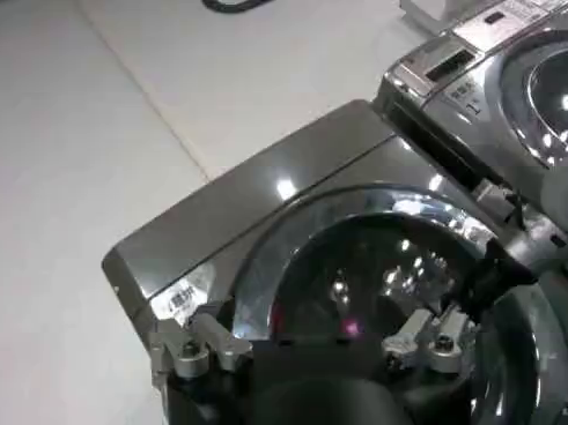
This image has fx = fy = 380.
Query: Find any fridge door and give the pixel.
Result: I'd need a view that shows the fridge door, and this one doesn't.
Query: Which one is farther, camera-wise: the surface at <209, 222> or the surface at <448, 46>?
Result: The surface at <448, 46> is the more distant one.
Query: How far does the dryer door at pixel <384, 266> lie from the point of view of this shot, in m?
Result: Somewhere near 0.723 meters.
